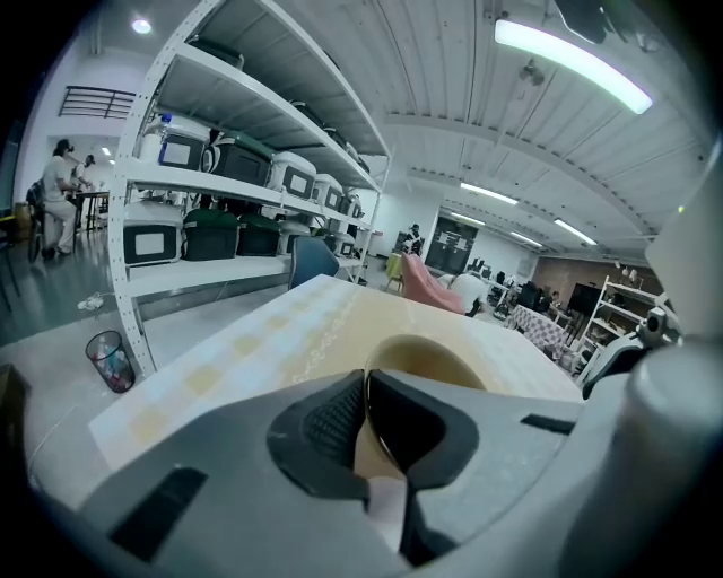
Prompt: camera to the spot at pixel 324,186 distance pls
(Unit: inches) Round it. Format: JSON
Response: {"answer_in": 42}

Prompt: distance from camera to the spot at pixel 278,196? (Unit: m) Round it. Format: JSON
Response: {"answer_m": 0.74}

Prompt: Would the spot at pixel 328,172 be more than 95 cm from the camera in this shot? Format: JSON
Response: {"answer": true}

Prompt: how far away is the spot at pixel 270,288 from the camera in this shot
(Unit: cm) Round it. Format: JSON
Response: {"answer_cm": 168}

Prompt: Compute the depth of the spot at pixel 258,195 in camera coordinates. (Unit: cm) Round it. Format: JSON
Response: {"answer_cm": 64}

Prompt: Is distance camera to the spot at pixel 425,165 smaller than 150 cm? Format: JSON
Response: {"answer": false}

